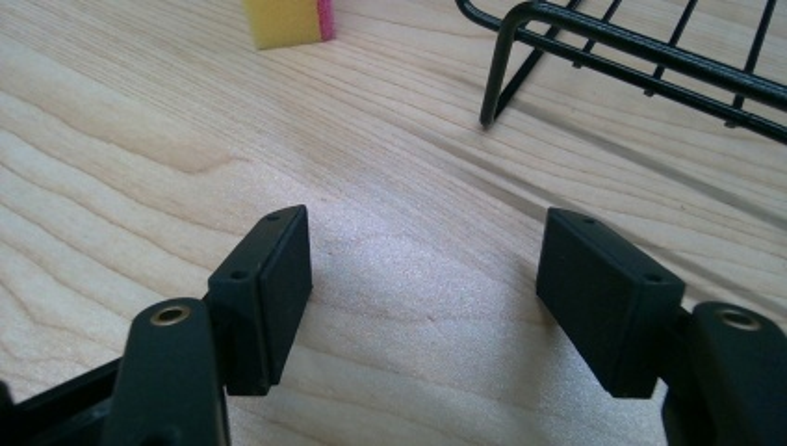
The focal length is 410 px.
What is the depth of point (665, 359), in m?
0.065
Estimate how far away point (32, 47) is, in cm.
15.2
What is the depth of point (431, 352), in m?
0.098
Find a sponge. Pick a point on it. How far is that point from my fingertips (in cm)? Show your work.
Where the fingertips would meet: at (424, 246), depth: about 11.2 cm
Sponge: at (290, 23), depth: about 14.4 cm
Forward = object depth - fingertip depth = 14.4 - 11.2 = 3.2 cm
Right of the fingertips: about -4.6 cm
Down from the fingertips: about -7.8 cm
Total distance = sqrt(forward^2 + right^2 + down^2) = sqrt(3.2^2 + (-4.6)^2 + (-7.8)^2) = 9.6 cm
